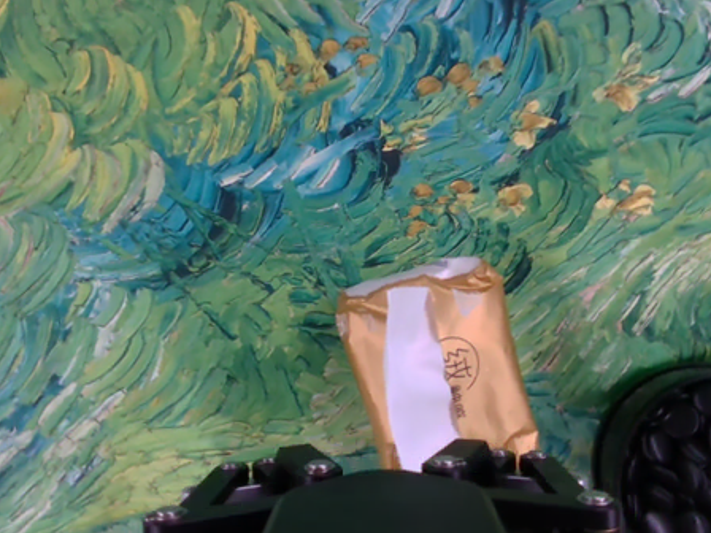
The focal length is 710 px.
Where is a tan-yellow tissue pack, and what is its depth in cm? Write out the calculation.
Pixel: (424, 330)
Edges: (359, 385), (514, 349)
Apparent size = sqrt((514 - 359)**2 + (385 - 349)**2) = 159 px
Real size ~ 9.0 cm
Depth = focal length * real size / apparent size = 710 * 9.0 / 159 = 40.2 cm
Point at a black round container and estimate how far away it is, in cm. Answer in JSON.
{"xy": [710, 467], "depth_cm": 41.3}
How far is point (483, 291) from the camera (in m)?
0.40
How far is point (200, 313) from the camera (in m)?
0.45
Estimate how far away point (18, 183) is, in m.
0.44
